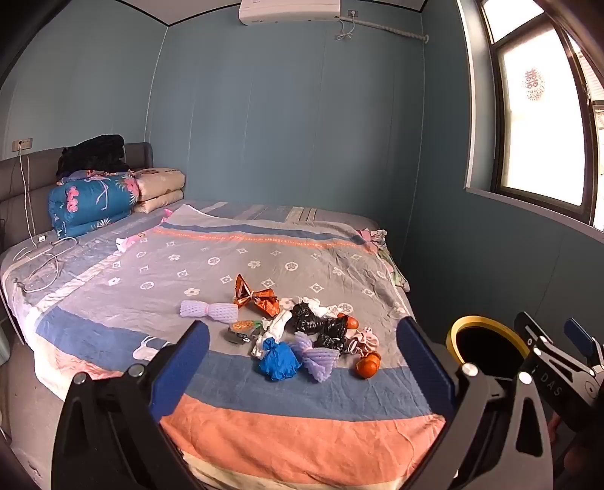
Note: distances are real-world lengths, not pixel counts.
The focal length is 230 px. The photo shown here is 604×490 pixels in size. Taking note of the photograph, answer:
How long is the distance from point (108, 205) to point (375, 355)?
159.5 centimetres

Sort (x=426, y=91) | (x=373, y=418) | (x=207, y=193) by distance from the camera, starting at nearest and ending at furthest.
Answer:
1. (x=373, y=418)
2. (x=426, y=91)
3. (x=207, y=193)

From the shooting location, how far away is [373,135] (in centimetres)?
160.5

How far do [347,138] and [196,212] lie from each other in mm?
1269

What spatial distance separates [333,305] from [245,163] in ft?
5.51

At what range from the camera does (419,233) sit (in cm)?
153.2

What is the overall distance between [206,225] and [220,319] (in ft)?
2.30

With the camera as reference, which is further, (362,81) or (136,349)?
(362,81)

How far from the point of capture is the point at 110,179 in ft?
3.48

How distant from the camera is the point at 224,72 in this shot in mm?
1556

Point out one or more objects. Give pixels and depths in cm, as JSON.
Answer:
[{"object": "blue crumpled bag", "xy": [279, 358], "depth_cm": 38.9}, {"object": "orange foil wrapper", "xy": [253, 297], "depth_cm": 58.1}]

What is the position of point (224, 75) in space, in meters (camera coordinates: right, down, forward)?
(-0.718, -1.667, 1.569)

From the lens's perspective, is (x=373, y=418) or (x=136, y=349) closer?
(x=373, y=418)

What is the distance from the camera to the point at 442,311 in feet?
3.33

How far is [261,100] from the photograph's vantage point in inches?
64.27

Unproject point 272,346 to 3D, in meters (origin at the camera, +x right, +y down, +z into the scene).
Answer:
(-0.057, 0.171, 0.417)

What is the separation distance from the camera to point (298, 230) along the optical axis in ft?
3.58

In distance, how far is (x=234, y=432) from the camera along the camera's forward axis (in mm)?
260
